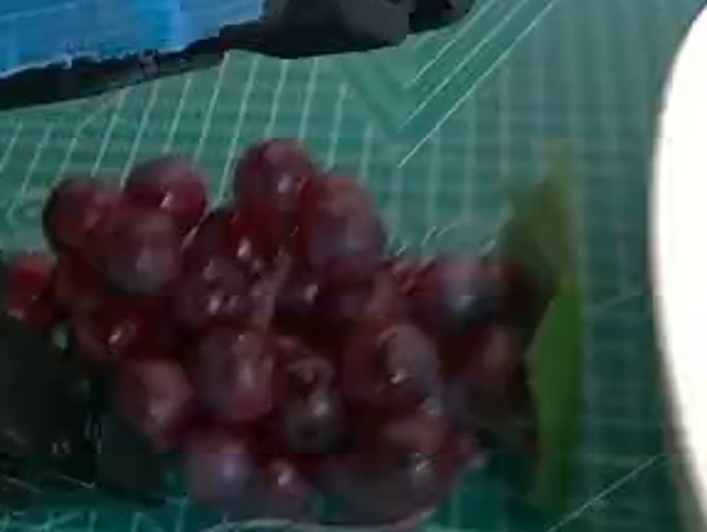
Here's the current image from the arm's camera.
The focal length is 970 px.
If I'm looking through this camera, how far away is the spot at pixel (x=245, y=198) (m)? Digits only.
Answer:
0.191
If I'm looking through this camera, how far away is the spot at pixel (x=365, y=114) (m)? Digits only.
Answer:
0.290
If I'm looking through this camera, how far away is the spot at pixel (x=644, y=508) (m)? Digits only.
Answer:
0.211
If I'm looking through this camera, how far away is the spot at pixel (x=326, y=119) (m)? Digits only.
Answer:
0.290
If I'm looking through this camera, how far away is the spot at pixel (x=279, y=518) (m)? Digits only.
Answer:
0.202
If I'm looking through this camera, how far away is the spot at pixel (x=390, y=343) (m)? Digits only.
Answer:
0.179
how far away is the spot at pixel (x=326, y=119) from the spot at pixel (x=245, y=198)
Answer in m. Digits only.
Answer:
0.104
